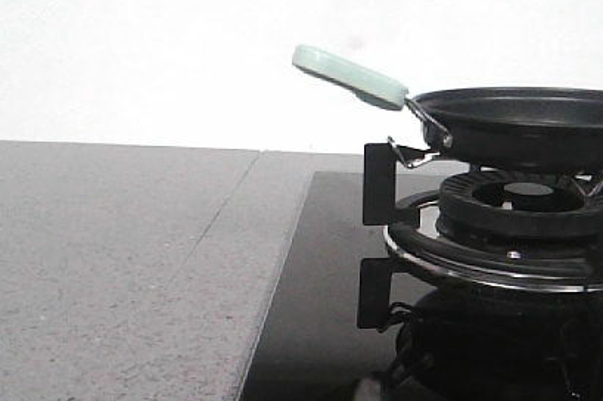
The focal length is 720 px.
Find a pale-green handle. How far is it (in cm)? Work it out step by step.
Pixel: (376, 89)
Opposite edges: (293, 53), (404, 101)
Size in the image = sqrt((404 - 293)^2 + (101 - 53)^2) = 121 px
Physical size ≈ 6.3 cm
Distance = focal length * physical size / size in the image = 720 * 6.3 / 121 = 37.5 cm
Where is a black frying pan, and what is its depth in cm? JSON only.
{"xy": [540, 130], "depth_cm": 35.7}
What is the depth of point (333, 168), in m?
0.658
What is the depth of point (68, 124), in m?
0.713
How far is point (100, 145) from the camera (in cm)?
71.9
